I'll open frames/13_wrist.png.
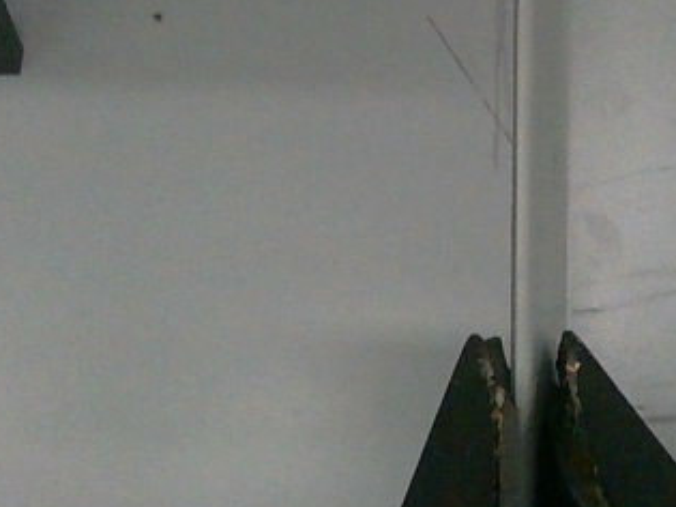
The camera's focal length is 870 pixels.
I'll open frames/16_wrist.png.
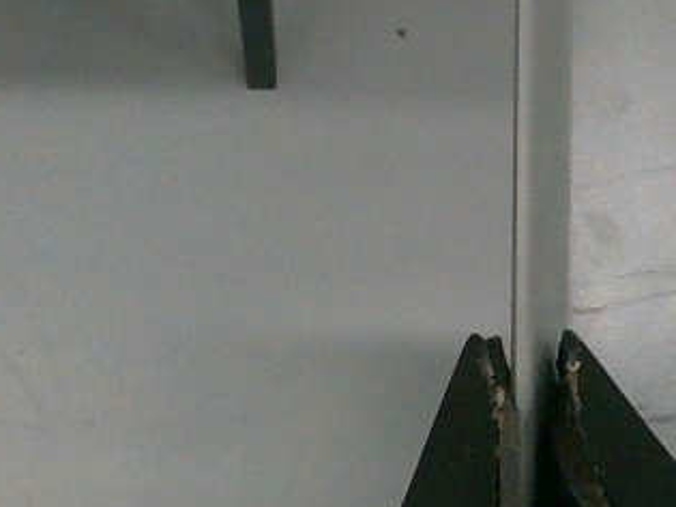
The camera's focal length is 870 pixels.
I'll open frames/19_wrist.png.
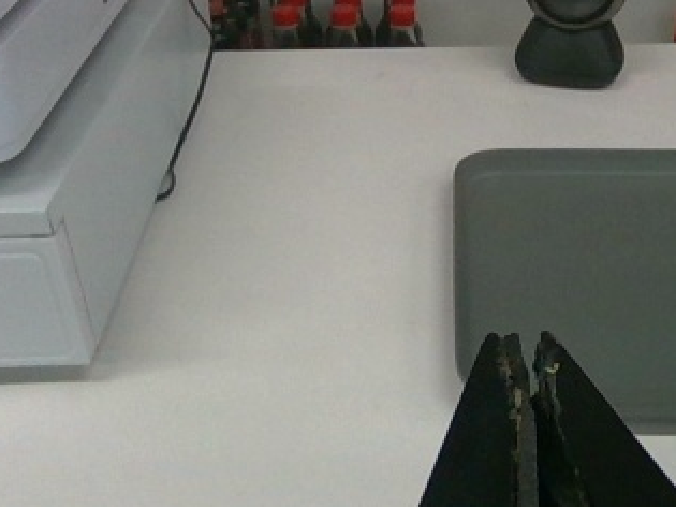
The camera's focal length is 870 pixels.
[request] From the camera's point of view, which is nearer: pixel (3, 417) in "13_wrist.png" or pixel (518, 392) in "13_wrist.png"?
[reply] Pixel (518, 392) in "13_wrist.png".
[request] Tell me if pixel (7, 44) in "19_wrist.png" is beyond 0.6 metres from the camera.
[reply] No.
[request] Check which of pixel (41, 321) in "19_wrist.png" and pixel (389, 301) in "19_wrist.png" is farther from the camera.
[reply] Pixel (389, 301) in "19_wrist.png".
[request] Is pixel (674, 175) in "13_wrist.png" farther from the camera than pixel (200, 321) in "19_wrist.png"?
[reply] No.
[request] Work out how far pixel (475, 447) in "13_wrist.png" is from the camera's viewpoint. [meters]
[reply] Roughly 0.077 metres.
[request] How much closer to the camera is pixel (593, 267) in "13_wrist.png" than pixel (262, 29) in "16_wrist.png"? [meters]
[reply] 0.867 metres.
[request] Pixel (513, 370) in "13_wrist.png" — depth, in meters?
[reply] Roughly 0.089 metres.
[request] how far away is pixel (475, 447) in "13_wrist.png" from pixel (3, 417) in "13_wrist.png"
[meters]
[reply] Roughly 0.943 metres.
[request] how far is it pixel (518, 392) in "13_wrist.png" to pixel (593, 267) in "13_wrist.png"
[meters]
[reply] Roughly 0.024 metres.
